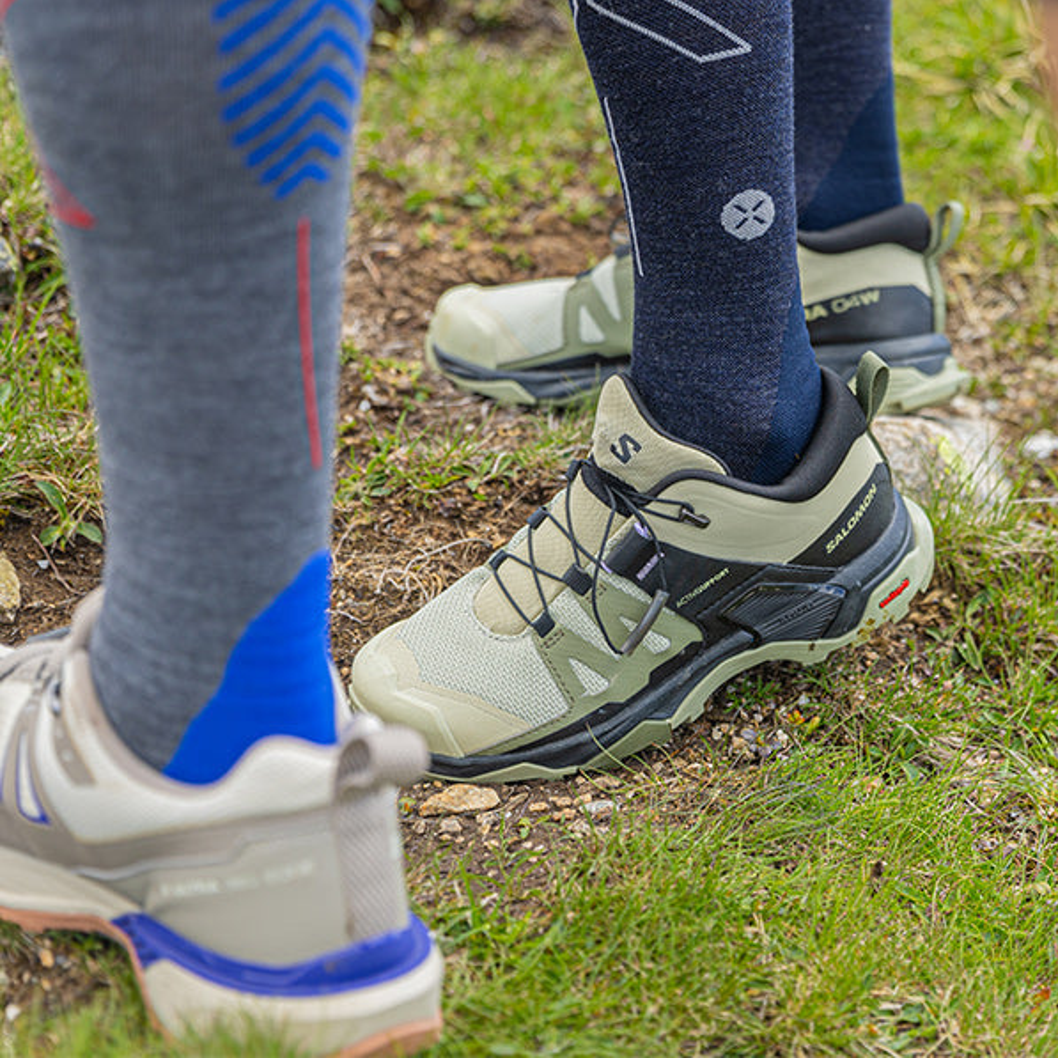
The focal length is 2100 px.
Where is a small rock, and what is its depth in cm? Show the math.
Position in the image: (945, 458)
Edge pixels: (872, 429), (1009, 481)
Apparent size = sqrt((1009 - 872)^2 + (481 - 429)^2) = 147 px
Actual size ≈ 8.2 cm
Depth = focal length * actual size / apparent size = 2100 * 8.2 / 147 = 117.1 cm
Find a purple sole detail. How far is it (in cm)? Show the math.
Position in the image: (284, 979)
Edge pixels: (135, 954), (419, 964)
Apparent size = sqrt((419 - 135)^2 + (964 - 954)^2) = 284 px
Actual size ≈ 10.0 cm
Depth = focal length * actual size / apparent size = 2100 * 10.0 / 284 = 73.9 cm
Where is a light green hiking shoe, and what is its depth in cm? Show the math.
Position in the image: (649, 596)
Edge pixels: (378, 713), (888, 484)
Apparent size = sqrt((888 - 378)^2 + (713 - 484)^2) = 559 px
Actual size ≈ 24.7 cm
Depth = focal length * actual size / apparent size = 2100 * 24.7 / 559 = 92.8 cm
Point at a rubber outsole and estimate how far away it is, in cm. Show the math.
Position in the image: (695, 695)
Edge pixels: (451, 780), (933, 560)
Apparent size = sqrt((933 - 451)^2 + (780 - 560)^2) = 530 px
Actual size ≈ 24.3 cm
Depth = focal length * actual size / apparent size = 2100 * 24.3 / 530 = 96.3 cm
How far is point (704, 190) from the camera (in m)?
0.890
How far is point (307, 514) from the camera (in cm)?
72.3
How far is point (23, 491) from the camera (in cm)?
101.5
